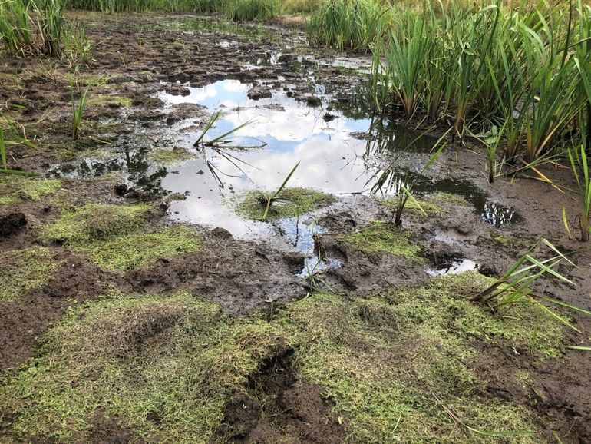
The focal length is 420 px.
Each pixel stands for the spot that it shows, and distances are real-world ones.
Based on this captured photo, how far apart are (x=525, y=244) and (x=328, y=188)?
1189 millimetres

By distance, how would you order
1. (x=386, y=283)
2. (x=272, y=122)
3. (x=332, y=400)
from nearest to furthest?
(x=332, y=400), (x=386, y=283), (x=272, y=122)

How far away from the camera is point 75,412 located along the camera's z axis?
3.76 feet

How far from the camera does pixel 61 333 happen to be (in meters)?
1.41

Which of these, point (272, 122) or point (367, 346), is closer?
point (367, 346)

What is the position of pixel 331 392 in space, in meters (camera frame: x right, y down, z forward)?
(0.11, 0.51, 1.26)

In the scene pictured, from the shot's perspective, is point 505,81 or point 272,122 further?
point 272,122

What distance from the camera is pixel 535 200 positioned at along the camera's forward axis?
8.71ft

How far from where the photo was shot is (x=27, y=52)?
5367 millimetres

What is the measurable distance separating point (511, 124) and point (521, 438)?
2371 mm

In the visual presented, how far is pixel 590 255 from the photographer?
208 centimetres

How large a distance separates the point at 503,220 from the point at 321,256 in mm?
1205

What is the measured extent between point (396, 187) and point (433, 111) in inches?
55.5

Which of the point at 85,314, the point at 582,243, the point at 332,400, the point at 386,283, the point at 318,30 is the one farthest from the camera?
the point at 318,30

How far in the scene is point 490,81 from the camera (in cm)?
340

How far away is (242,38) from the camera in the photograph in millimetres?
9227

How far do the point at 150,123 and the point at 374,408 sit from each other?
10.3ft

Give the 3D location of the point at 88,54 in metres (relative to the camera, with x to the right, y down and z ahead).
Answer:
(-2.78, -2.24, 5.58)

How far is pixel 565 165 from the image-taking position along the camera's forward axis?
2.94 metres

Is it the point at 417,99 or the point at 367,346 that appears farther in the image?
the point at 417,99

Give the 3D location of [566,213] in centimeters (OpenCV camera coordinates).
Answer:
(161, -5, 248)

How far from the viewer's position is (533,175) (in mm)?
2939

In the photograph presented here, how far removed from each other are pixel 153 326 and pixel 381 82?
426cm
